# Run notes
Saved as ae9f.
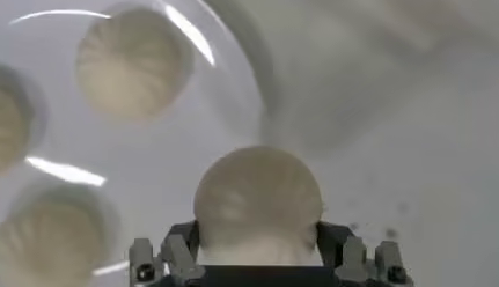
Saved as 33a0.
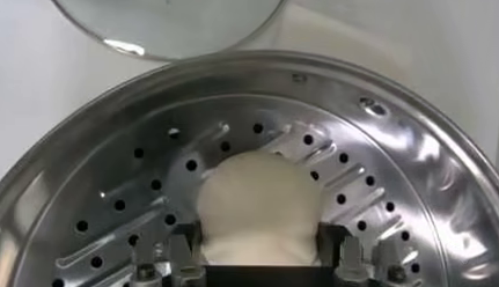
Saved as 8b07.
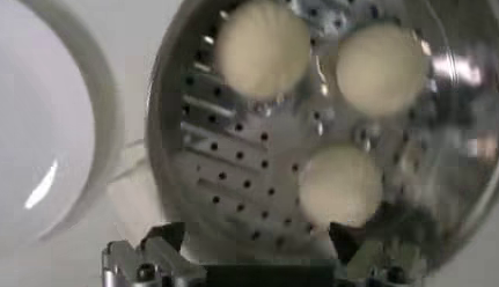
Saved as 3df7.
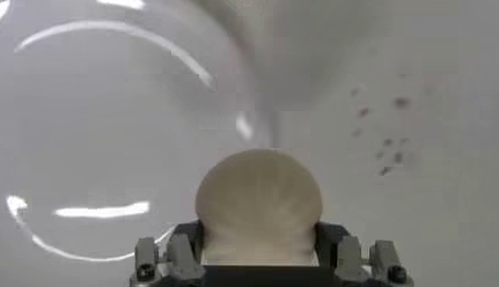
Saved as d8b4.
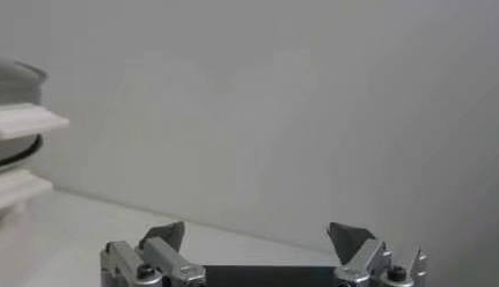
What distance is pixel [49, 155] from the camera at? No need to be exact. 639mm
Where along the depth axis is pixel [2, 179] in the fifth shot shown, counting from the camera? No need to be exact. 311mm
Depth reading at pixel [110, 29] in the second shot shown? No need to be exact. 377mm
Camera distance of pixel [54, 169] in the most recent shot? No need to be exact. 642mm
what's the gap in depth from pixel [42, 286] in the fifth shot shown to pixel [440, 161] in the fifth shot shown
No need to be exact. 161mm
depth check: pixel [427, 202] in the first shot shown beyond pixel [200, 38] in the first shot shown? Yes
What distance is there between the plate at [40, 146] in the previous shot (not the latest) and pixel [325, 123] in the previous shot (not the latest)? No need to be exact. 274mm
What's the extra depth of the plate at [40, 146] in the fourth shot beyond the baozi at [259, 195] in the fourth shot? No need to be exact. 127mm
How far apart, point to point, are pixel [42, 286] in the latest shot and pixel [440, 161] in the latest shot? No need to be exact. 551mm
